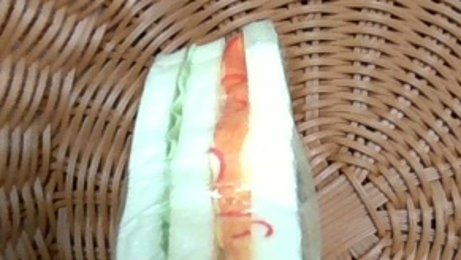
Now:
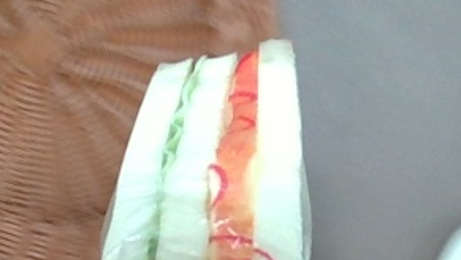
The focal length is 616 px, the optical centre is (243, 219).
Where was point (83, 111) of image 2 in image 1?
out of view
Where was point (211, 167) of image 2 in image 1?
moved
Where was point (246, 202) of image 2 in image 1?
moved
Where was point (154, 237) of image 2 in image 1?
moved
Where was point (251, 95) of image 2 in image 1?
moved
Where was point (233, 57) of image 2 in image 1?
moved
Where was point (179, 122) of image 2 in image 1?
moved
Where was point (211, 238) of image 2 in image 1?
moved
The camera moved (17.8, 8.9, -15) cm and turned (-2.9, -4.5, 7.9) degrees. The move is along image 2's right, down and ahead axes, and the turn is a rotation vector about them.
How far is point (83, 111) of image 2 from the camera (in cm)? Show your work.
Same point in image 1: out of view, so can't triangulate
Depth by eye ≈ 39.0 cm
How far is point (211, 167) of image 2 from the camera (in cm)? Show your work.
Same point in image 1: it moved, so can't triangulate
Depth by eye ≈ 15.9 cm
